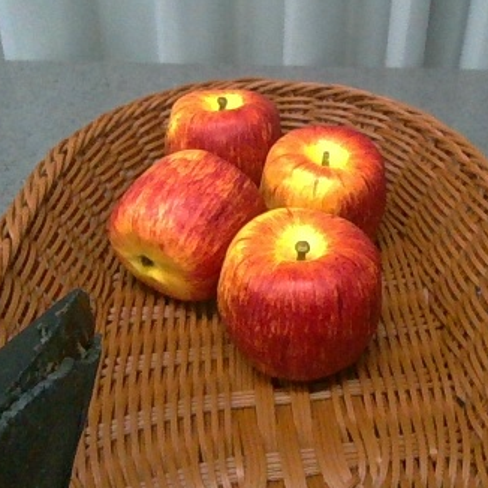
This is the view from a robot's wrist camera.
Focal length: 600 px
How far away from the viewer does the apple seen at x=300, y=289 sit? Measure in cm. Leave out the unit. 22.6
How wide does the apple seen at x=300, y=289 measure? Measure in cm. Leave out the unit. 6.7
